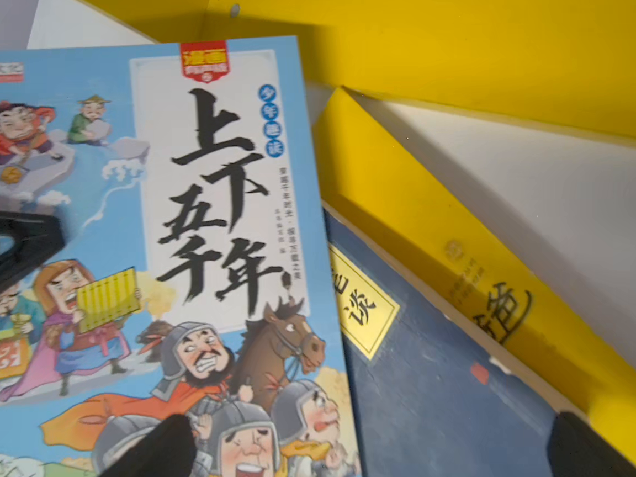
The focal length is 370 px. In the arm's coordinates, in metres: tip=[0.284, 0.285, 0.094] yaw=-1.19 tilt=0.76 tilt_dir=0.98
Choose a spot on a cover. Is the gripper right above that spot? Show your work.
Cover: at (179, 311)
Spot straight below the gripper: (442, 378)
Offset right in the image ≈ -0.109 m
Offset up in the image ≈ 0.023 m
Image right, in the arm's axes = (cos(yaw), sin(yaw)) = (cos(-1.19), sin(-1.19)) = (0.372, -0.928)
Image up, in the arm's axes = (-sin(yaw), cos(yaw)) = (0.928, 0.372)
Move = offset right * image right + offset up * image up = -0.109 * (0.372, -0.928) + 0.023 * (0.928, 0.372) = (-0.019, 0.110) m
Target = tip + move = (0.284, 0.285) + (-0.019, 0.110) = (0.265, 0.395) m
Distance to move = sqrt((-0.019)^2 + 0.110^2) = 0.112 m
Lined up (within 0.02 m)? 0.112 >= 0.02, so no
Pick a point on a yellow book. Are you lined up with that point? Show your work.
Yellow book: at (378, 187)
Spot straight below the gripper: (442, 378)
Offset right in the image ≈ -0.035 m
Offset up in the image ≈ 0.081 m
Image right, in the arm's axes = (cos(yaw), sin(yaw)) = (cos(-1.19), sin(-1.19)) = (0.372, -0.928)
Image up, in the arm's axes = (-sin(yaw), cos(yaw)) = (0.928, 0.372)
Move = offset right * image right + offset up * image up = -0.035 * (0.372, -0.928) + 0.081 * (0.928, 0.372) = (0.062, 0.063) m
Target = tip + move = (0.284, 0.285) + (0.062, 0.063) = (0.346, 0.348) m
Distance to move = sqrt(0.062^2 + 0.063^2) = 0.088 m
Lined up (within 0.02 m)? 0.088 >= 0.02, so no
